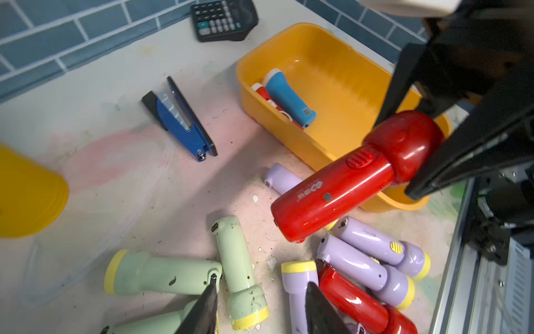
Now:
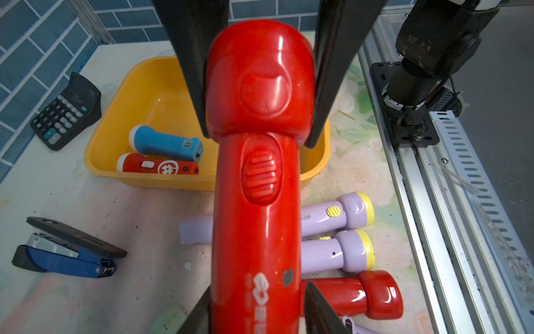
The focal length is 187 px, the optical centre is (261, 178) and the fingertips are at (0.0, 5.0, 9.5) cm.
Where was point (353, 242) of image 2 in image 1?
[399, 281]
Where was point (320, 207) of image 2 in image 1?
[386, 236]
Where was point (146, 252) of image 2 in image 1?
[230, 165]
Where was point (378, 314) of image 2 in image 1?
out of view
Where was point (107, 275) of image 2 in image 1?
[198, 159]
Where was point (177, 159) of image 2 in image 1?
[289, 116]
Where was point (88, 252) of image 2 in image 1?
[197, 133]
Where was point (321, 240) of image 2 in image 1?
[372, 259]
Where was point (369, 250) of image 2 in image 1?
[409, 295]
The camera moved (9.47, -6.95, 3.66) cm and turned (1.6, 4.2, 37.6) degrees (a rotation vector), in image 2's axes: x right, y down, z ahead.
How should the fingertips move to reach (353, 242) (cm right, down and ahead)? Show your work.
In image 1: (399, 281)
Lens distortion: small, but non-square pixels can throw off triangulation
Depth: about 21.7 cm
Right of the camera: about 10.8 cm
Down from the camera: about 6.9 cm
From the fingertips = (right, down, depth) - fingertips = (10.8, 6.9, 21.7) - (0.0, 5.0, 9.5) = (10.8, 1.9, 12.2) cm
Between the fingers? no
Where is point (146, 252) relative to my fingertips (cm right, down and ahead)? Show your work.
In image 1: (230, 165)
Lens distortion: small
Without the rotation = (230, 165) rotated by (-1.6, -4.2, -37.6) degrees = (217, 196)
Disparity in x = 217 - 146 = 71 px
Pixels from centre = 217 - 261 = -44 px
Depth = (focal length * move right - pixels from centre * move ahead) / disparity = (187 * 9.47 - (-44) * 3.66) / 71 = (1770.89 - (-161.04)) / 71 = 1931.93 / 71 = 27.2 cm
Right of the camera: about -16.6 cm
Down from the camera: about 9.9 cm
From the fingertips = (right, down, depth) - fingertips = (-16.6, 9.9, 27.2) - (0.0, 5.0, 9.5) = (-16.6, 4.9, 17.7) cm
Between the fingers? no
